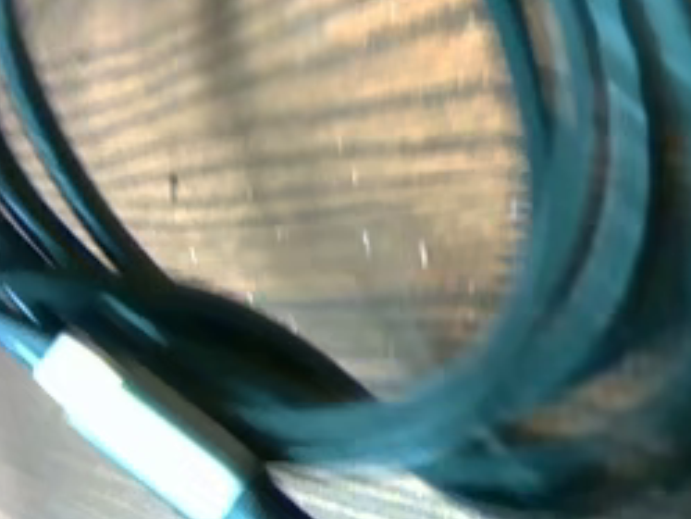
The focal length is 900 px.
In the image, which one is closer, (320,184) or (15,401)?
(320,184)

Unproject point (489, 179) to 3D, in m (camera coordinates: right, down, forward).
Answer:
(0.018, -0.010, 0.111)

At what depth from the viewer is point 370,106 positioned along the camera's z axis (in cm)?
12.7

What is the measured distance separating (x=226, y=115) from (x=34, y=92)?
0.09 m

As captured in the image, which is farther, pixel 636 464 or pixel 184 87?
pixel 184 87

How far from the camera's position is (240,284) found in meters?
0.17

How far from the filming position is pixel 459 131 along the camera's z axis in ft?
0.37

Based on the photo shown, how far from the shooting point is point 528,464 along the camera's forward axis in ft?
0.40

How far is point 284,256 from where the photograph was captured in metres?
0.16

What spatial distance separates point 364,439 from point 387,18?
0.206ft

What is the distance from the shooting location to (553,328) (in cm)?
11.0

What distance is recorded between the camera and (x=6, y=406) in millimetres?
356

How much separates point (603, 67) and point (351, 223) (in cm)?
5.5

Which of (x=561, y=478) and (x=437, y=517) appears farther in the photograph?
(x=437, y=517)

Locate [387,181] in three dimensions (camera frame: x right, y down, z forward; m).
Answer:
(0.006, -0.011, 0.129)

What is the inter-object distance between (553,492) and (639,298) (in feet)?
0.12

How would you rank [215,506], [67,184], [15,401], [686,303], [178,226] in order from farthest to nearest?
[15,401] → [67,184] → [178,226] → [215,506] → [686,303]

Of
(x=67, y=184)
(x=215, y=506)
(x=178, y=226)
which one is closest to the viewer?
(x=215, y=506)

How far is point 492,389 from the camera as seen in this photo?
0.12 m

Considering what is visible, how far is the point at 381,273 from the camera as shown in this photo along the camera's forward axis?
136 millimetres

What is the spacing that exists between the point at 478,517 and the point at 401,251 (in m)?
0.04

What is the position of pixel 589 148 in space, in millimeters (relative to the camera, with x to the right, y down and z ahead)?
(27, -12, 97)
